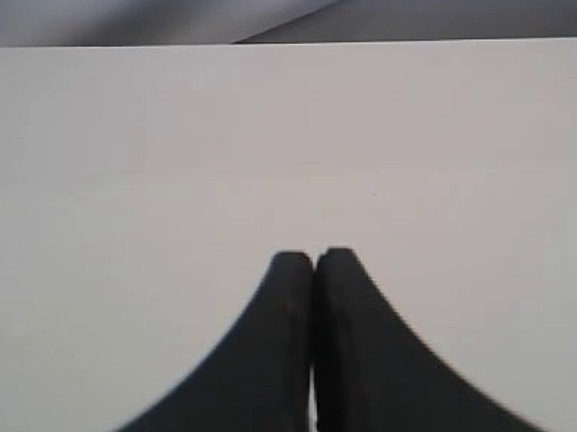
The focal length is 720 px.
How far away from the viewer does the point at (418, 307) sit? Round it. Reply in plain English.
Measured from the camera, the point at (418, 307) is 16 inches away.
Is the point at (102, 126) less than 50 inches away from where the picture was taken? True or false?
True.
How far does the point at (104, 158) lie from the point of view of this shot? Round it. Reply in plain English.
The z-distance from the camera to the point at (104, 158) is 21 inches.
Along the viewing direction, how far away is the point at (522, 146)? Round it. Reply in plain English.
The distance from the camera to the point at (522, 146) is 21 inches.
